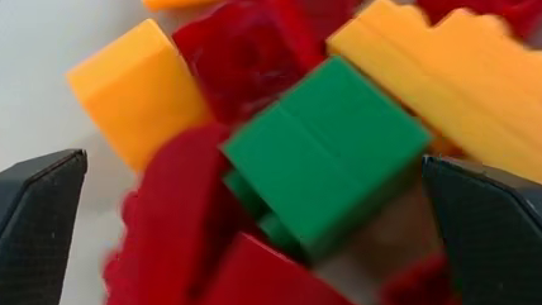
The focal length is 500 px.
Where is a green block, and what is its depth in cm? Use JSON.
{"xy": [328, 152], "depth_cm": 10.8}
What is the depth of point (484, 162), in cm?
10.3
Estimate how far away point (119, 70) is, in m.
0.14
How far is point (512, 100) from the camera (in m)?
0.11
